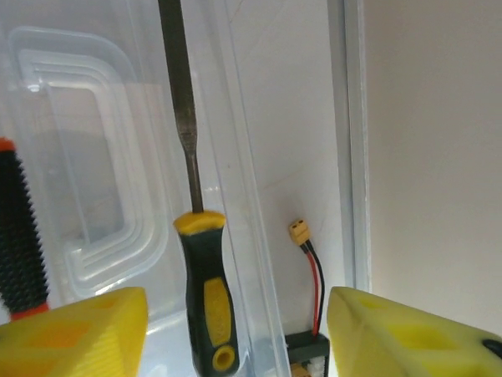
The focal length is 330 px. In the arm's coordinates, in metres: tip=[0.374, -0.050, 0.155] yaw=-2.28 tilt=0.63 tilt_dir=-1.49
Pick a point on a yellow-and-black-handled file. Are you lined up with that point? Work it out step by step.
Yellow-and-black-handled file: pixel (205, 303)
Spot straight below the gripper: (210, 282)
Error right in the picture ≈ -0.002 m
Error up in the picture ≈ -0.007 m
Picture right, in the arm's axes = (cos(yaw), sin(yaw)) = (cos(-2.28), sin(-2.28)) = (-0.651, -0.759)
Picture up, in the arm's axes = (-sin(yaw), cos(yaw)) = (0.759, -0.651)
Move = error right × picture right + error up × picture up = -0.002 × (-0.651, -0.759) + (-0.007) × (0.759, -0.651) = (-0.004, 0.006) m
Target = tip + move = (0.374, -0.050) + (-0.004, 0.006) = (0.370, -0.044) m
Length of the move = √((-0.004)² + 0.006²) = 0.007 m
Lined up (within 0.02 m)? 0.007 < 0.02, so yes
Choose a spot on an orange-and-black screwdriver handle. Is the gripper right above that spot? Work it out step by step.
Orange-and-black screwdriver handle: pixel (5, 228)
Spot straight below the gripper: (210, 282)
Error right in the picture ≈ -0.059 m
Error up in the picture ≈ 0.022 m
Picture right, in the arm's axes = (cos(yaw), sin(yaw)) = (cos(-2.28), sin(-2.28)) = (-0.651, -0.759)
Picture up, in the arm's axes = (-sin(yaw), cos(yaw)) = (0.759, -0.651)
Move = error right × picture right + error up × picture up = -0.059 × (-0.651, -0.759) + 0.022 × (0.759, -0.651) = (0.055, 0.030) m
Target = tip + move = (0.374, -0.050) + (0.055, 0.030) = (0.429, -0.020) m
Length of the move = √(0.055² + 0.030²) = 0.063 m
Lined up (within 0.02 m)? 0.063 ≥ 0.02, so no
